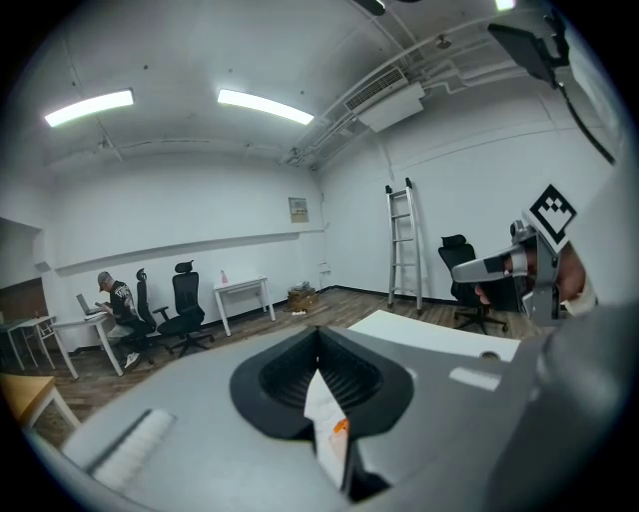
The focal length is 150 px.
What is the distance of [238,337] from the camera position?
5.423ft

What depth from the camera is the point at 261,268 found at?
7.824ft

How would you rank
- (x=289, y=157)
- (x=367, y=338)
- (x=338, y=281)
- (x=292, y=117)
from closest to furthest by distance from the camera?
(x=367, y=338), (x=292, y=117), (x=289, y=157), (x=338, y=281)

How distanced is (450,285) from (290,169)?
10.459 feet

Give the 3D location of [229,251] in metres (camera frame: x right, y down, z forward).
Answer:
(-1.266, -0.065, 2.113)

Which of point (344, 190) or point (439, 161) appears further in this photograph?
point (344, 190)

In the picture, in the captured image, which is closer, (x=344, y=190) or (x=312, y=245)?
(x=344, y=190)

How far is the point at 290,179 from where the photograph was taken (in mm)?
2641

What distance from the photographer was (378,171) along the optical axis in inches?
78.53

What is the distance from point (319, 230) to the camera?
3.004 m

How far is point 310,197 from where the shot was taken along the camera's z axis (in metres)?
2.880

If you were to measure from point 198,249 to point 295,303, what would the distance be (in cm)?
170.1

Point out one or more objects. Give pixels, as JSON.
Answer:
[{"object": "orange pack", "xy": [340, 428]}]

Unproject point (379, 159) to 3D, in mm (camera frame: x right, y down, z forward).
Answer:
(1020, -1460, 1937)

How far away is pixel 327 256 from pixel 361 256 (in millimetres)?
827

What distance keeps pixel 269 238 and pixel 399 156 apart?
2.369 meters

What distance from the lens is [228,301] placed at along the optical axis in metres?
2.102

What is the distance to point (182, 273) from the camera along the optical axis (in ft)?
5.066
